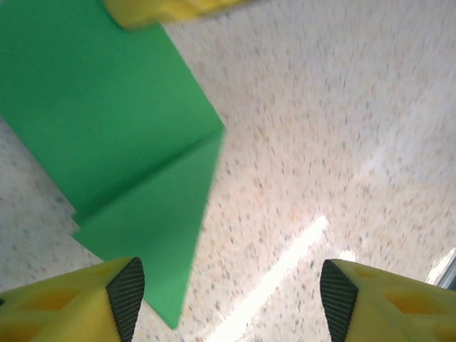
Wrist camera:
### How far do the fingertips need to slide left or right to match up with the green sheet at pixel (103, 101)?
Around 6.2 centimeters left.

### Looking at the wrist camera feed, what's the up/down separation between the green sheet at pixel (103, 101) and the gripper's pointing line?
Moving 4.2 centimeters up aligns it.

### what depth is the green sheet at pixel (103, 101) at
Roughly 13.3 centimeters from the viewpoint.

